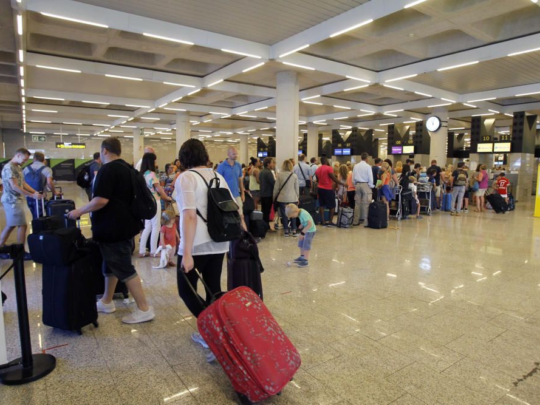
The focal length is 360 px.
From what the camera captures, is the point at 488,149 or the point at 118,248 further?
the point at 488,149

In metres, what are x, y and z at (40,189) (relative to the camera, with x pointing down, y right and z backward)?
(-0.22, -3.95, -6.36)

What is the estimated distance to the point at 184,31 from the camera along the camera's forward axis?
786 cm

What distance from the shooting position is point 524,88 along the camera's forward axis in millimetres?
12946

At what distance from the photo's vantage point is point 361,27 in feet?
25.8

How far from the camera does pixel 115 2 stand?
679 centimetres

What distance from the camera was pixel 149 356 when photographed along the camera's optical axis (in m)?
2.78

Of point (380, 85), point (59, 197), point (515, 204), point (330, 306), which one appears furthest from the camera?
point (515, 204)

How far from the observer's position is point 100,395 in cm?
231

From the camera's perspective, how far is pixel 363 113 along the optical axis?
19.0 metres

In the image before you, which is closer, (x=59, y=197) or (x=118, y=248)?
(x=118, y=248)

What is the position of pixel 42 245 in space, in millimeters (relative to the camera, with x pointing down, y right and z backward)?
(335, -1794, -2908)

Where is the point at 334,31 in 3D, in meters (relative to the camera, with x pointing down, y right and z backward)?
(-3.46, 1.31, -7.28)

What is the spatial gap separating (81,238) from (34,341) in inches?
35.2

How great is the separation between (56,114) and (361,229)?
2111cm

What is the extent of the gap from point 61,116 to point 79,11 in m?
19.1

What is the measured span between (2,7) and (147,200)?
246 inches

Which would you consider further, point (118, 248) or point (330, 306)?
point (330, 306)

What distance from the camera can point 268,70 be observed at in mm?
11397

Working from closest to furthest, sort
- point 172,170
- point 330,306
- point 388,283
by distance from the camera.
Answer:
point 330,306 → point 388,283 → point 172,170

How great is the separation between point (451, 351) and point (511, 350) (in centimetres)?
50

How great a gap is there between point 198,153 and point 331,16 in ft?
19.4

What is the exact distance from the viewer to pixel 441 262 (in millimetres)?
5513
